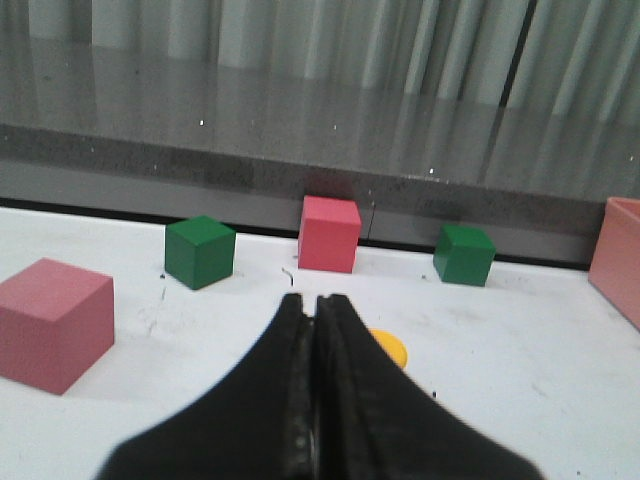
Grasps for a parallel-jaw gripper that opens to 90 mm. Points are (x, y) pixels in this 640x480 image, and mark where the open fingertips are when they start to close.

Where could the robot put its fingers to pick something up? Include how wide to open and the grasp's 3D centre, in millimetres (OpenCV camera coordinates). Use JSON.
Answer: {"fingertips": [[153, 253], [245, 261]], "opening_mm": 88, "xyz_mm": [-118, 39, 481]}

